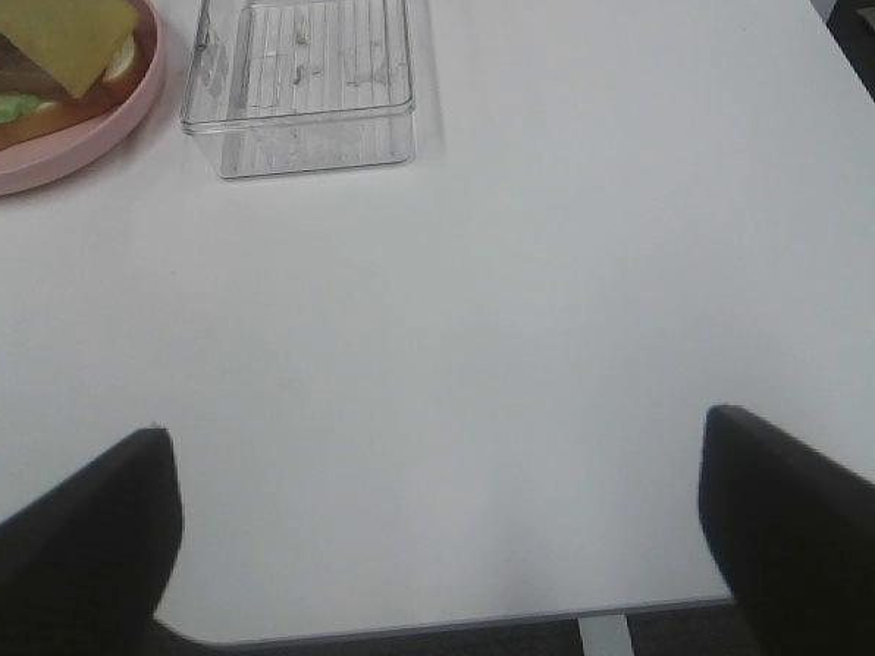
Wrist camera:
Q1. The cheese seen at 69,18: how do the jaws need to move on all three axes to get there (centimetres)?
A1. 21.3 cm to the left / 5.9 cm up / 38.6 cm forward

Q2. How far is it, along the gripper's heading, from the fingertips to the plate seen at 47,165 (centimetres)?
A2. approximately 33.3 cm

Q3. can u tell if the plate seen at 47,165 is left or right of gripper
A3. left

